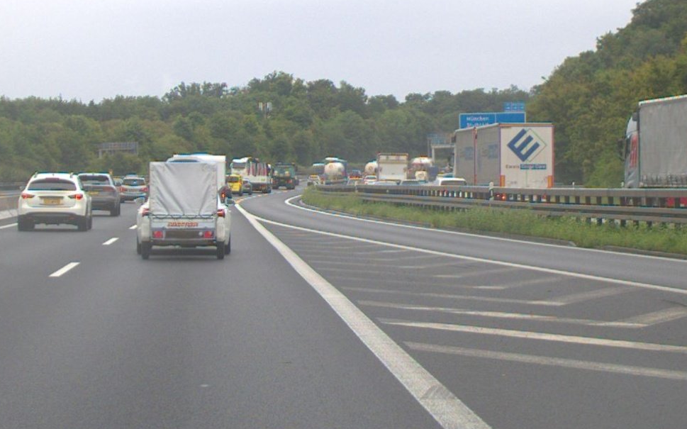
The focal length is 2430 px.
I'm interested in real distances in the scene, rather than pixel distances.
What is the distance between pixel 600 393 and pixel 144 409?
11.2 ft

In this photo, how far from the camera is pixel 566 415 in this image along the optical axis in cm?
1534

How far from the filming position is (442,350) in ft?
68.6

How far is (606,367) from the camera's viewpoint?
19.5 m

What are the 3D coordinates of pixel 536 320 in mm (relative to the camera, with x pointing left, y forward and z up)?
(-2031, 25670, -1107)

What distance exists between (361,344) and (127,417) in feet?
23.0

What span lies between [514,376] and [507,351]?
7.80 feet

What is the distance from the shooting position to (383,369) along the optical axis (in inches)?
753

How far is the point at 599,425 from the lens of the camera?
1493 cm

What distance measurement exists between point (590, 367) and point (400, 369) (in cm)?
160

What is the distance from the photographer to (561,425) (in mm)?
14929

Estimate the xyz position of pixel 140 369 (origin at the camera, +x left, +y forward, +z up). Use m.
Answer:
(1.59, 19.00, -1.20)

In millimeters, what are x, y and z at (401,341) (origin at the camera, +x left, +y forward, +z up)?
(-532, 22332, -1155)

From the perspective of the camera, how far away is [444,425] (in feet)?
48.7

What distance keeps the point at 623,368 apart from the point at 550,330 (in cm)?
460

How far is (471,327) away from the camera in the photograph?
24.5m

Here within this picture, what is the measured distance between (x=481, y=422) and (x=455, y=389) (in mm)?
2259

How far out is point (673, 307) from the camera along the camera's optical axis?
28039 millimetres
